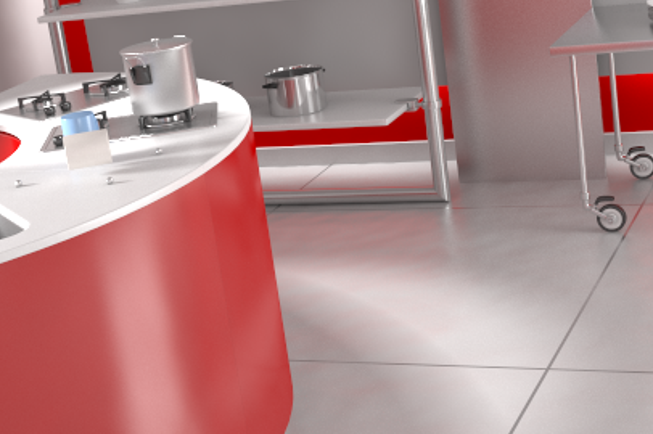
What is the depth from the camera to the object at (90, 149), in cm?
328.4
